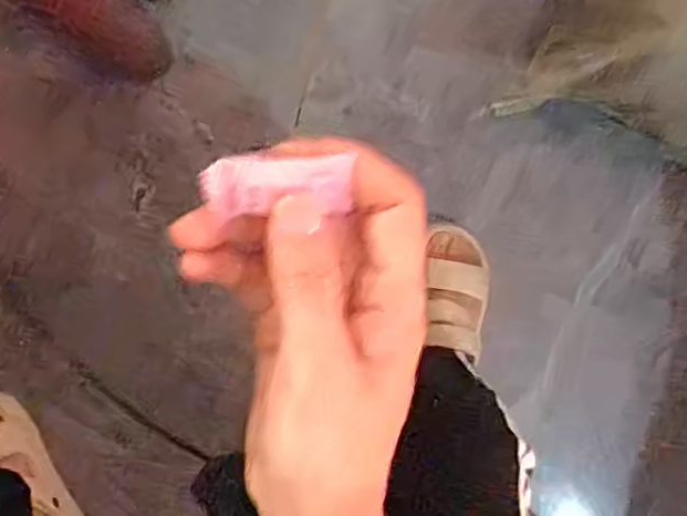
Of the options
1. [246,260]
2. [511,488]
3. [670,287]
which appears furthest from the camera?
[670,287]

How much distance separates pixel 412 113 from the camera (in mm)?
820

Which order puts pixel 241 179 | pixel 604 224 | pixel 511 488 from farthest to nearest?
pixel 604 224 > pixel 511 488 > pixel 241 179

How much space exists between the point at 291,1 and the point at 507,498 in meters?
0.664

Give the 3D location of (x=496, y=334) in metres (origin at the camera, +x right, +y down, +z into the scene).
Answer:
(0.209, 0.105, 0.903)

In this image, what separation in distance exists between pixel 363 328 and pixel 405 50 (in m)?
0.677

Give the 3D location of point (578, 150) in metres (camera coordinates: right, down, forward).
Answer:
(0.302, -0.139, 0.843)

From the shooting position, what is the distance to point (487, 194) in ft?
2.788

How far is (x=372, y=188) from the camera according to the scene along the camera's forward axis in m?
0.213

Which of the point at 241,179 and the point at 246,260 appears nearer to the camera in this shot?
the point at 241,179

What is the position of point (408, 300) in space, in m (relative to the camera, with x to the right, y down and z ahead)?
(0.022, 0.014, 0.219)

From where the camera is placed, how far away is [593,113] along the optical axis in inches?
30.84

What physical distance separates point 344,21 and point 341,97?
9.4cm

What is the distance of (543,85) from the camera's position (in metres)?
0.676

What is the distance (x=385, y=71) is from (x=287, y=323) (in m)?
0.685

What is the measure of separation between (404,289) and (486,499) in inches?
10.65

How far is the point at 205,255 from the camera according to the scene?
8.45 inches

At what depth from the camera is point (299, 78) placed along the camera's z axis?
2.816 feet

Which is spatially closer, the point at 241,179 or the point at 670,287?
the point at 241,179

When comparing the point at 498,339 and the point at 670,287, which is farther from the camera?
the point at 498,339

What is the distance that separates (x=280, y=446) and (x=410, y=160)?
66.1cm

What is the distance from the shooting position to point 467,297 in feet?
2.709

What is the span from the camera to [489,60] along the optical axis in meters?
0.829
